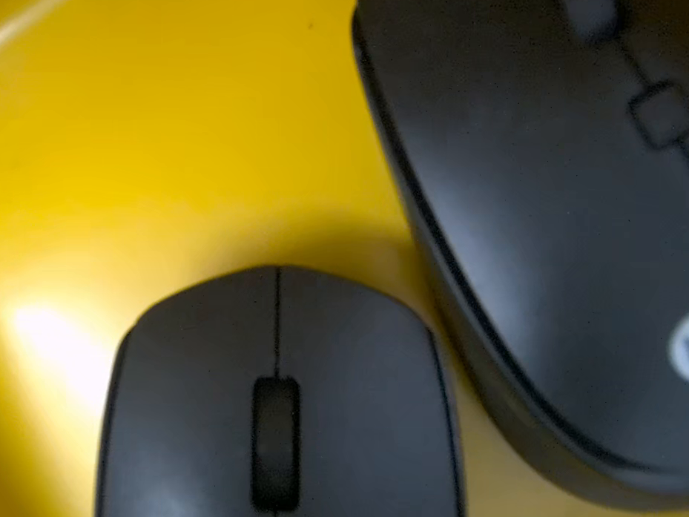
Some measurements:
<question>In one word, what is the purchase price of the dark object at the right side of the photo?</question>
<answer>Indeterminable</answer>
<question>Okay, point 228,157 versus the logo mouse at pixel 639,168: which one's closer to the camera? Answer in a sentence.</question>
<answer>The logo mouse at pixel 639,168 is closer.</answer>
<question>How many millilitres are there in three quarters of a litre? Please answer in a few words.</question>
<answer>750 millilitres</answer>
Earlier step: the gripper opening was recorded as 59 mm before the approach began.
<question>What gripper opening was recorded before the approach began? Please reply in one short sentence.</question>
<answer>The recorded gripper opening was 59 mm.</answer>
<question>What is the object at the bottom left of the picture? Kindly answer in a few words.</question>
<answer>A black computer mouse</answer>
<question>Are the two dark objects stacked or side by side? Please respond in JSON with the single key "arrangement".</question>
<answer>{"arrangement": "side by side"}</answer>
